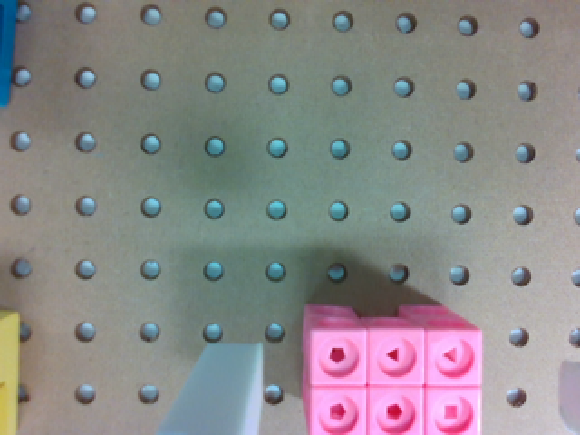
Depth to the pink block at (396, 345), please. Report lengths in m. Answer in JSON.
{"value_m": 0.191}
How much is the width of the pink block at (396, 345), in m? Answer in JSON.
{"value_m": 0.019}
